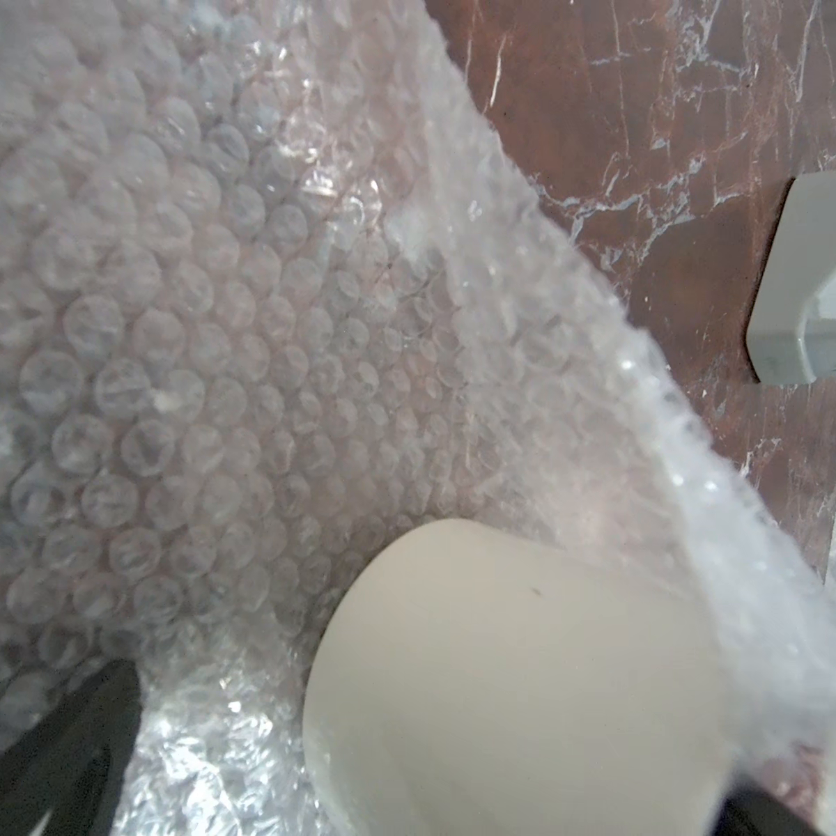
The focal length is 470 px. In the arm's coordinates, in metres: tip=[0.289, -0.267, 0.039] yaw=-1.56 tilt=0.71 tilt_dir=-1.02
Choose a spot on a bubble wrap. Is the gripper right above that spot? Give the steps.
Bubble wrap: pixel (149, 306)
Where the gripper would land: (292, 619)
Offset right in the image ≈ -0.029 m
Offset up in the image ≈ 0.070 m
Image right, in the arm's axes = (cos(yaw), sin(yaw)) = (cos(-1.56), sin(-1.56)) = (0.011, -1.000)
Image up, in the arm's axes = (-sin(yaw), cos(yaw)) = (1.000, 0.011)
Move = offset right · image right + offset up · image up = -0.029 · (0.011, -1.000) + 0.070 · (1.000, 0.011) = (0.070, 0.030) m
Target = tip + move = (0.289, -0.267) + (0.070, 0.030) = (0.359, -0.237) m
Length of the move = √(0.070² + 0.030²) = 0.076 m
Lined up (within 0.02 m)? 0.076 ≥ 0.02, so no
